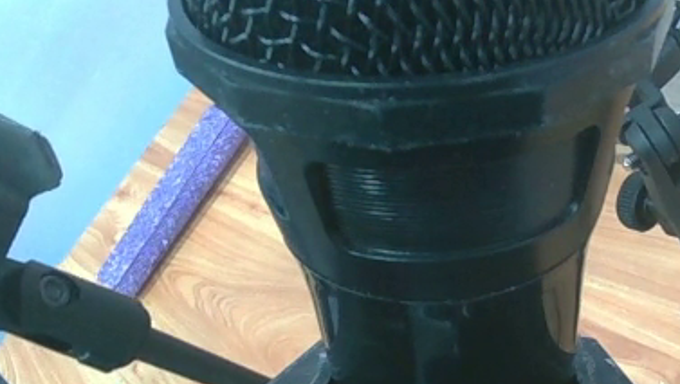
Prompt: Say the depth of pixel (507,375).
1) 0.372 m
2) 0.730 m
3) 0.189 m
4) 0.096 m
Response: 4)

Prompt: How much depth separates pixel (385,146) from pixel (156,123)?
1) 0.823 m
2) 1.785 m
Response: 1)

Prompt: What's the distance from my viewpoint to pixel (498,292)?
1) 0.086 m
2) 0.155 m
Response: 1)

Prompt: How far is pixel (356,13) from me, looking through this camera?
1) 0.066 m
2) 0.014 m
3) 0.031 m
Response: 1)

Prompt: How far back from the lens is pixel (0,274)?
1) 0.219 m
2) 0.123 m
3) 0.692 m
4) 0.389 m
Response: 1)

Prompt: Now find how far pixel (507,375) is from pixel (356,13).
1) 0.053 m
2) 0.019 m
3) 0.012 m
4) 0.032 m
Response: 1)

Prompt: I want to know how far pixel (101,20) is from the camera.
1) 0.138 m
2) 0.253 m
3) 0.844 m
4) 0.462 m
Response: 3)

